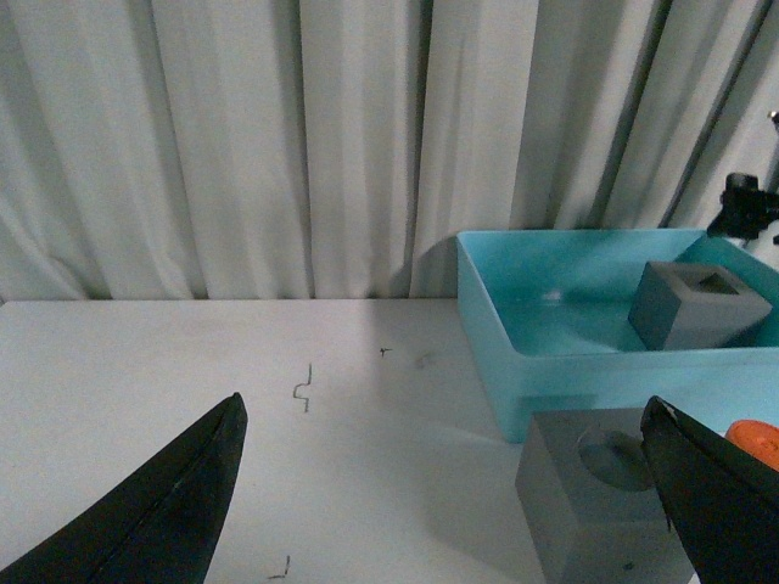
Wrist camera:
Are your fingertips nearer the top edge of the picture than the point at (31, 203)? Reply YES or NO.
NO
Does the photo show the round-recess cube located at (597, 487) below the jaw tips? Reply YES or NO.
YES
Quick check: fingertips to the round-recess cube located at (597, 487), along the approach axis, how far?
~4.5in
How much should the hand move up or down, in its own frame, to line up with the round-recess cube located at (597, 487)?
6.7in down
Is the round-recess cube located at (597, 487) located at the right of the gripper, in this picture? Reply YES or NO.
YES
